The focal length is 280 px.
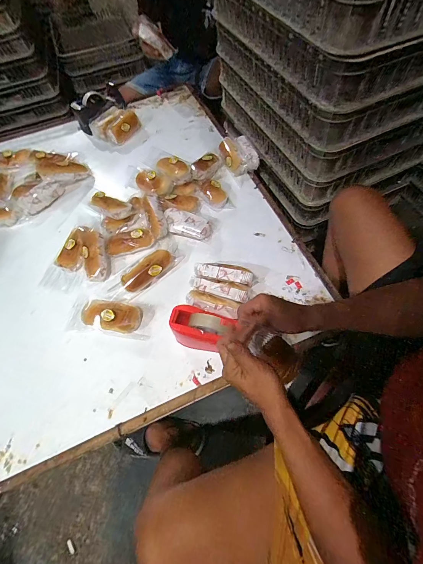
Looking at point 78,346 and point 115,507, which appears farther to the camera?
point 115,507

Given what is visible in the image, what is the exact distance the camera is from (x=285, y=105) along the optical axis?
61.6cm

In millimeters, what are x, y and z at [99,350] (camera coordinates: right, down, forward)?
(-270, 163, 702)

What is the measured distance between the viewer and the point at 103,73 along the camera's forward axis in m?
1.337

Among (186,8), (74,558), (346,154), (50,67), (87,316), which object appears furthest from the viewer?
(50,67)

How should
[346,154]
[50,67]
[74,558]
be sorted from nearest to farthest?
[346,154], [74,558], [50,67]

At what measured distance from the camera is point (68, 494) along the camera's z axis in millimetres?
840

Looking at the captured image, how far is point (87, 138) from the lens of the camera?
44.27 inches

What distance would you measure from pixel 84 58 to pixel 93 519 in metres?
1.836

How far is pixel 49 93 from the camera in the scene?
1.422 metres

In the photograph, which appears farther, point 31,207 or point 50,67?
point 50,67

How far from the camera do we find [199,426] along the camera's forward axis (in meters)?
0.849

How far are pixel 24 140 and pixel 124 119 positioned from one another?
48.4 cm

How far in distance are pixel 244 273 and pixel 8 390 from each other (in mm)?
622

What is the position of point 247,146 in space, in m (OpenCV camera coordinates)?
(0.118, -0.443, 0.860)

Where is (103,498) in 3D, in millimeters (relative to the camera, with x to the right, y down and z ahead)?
(-302, 609, 842)

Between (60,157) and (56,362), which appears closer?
(56,362)

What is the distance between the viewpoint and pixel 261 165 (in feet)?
2.787

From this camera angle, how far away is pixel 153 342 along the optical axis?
2.275ft

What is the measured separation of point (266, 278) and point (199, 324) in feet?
0.812

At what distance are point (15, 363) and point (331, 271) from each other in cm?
80.6

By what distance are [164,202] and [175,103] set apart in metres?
0.658

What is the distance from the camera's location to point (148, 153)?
0.961 m
